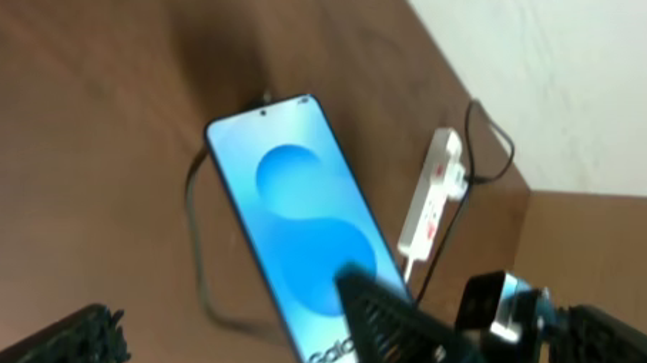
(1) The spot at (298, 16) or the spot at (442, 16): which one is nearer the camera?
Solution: The spot at (298, 16)
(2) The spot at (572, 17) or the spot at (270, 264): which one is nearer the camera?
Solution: The spot at (270, 264)
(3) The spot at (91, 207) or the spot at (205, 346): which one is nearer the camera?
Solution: The spot at (91, 207)
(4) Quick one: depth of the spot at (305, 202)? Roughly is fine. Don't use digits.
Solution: Ten inches
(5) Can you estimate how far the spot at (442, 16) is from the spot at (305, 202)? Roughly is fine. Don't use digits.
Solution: Twenty inches
